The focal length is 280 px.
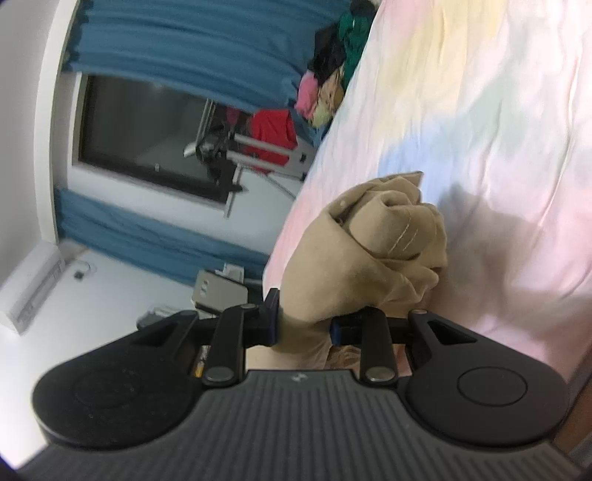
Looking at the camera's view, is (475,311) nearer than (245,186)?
Yes

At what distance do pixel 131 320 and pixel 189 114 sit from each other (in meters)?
1.609

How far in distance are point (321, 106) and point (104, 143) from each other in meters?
1.775

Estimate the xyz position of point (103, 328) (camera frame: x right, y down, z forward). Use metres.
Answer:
(-1.448, 0.712, 1.544)

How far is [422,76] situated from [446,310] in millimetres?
346

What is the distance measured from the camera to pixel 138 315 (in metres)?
1.817

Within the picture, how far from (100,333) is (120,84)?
185.3 centimetres

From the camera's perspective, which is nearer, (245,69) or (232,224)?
(245,69)

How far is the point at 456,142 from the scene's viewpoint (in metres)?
0.270

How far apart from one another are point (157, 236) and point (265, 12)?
1842 millimetres

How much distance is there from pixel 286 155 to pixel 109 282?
6.041ft

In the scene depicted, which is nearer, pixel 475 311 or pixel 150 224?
pixel 475 311

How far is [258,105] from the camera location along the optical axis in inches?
61.91

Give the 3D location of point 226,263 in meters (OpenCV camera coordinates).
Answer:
(-0.607, 0.259, 2.183)

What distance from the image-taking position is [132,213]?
1.961 m

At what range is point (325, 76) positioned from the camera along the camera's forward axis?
1.256 metres

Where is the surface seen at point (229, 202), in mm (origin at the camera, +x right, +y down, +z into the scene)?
(-529, -216, 1999)

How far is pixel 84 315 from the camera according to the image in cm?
153.2

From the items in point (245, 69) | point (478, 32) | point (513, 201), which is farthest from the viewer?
point (245, 69)

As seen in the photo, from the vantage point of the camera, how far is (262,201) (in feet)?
6.599

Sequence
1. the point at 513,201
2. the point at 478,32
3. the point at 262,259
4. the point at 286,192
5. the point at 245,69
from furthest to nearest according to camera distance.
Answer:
1. the point at 262,259
2. the point at 286,192
3. the point at 245,69
4. the point at 478,32
5. the point at 513,201

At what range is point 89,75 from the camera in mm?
1396

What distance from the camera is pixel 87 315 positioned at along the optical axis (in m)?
1.545
